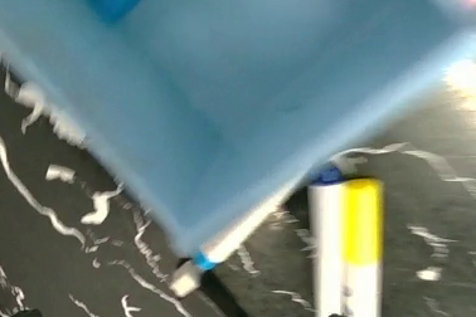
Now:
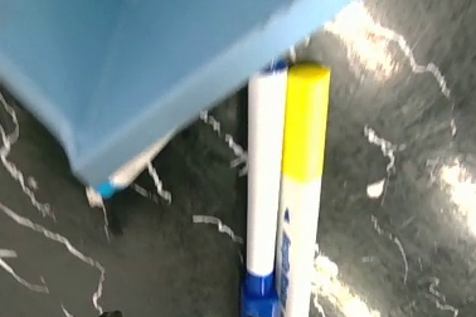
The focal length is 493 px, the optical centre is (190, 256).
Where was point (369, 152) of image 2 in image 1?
[418, 245]
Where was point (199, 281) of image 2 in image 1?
out of view
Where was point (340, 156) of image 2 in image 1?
[393, 247]
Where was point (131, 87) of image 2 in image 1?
[206, 205]
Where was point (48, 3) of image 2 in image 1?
[168, 156]
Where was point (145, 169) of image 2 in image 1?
[235, 250]
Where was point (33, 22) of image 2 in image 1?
[159, 169]
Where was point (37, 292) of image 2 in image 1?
out of view
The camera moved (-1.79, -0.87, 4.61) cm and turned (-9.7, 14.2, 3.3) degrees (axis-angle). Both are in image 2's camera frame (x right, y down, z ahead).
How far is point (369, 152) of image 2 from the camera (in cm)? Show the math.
Match in image 1: (418, 245)
Lens distortion: small
With the camera's turn undone = (418, 245) rotated by (9.7, -14.2, -3.3) degrees = (282, 155)
Disparity in x = 282 - 369 = -87 px
Pixels from centre = 282 - 190 = 92 px
Depth = (focal length · move right - pixels from centre · move ahead) / disparity = (493 · (-1.79) - 92 · 4.61) / (-87) = (-882.47 - 424.12) / (-87) = -1306.59 / (-87) = 15.0 cm
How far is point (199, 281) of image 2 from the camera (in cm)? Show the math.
Match in image 1: out of view, so can't triangulate
Depth ≈ 17.8 cm
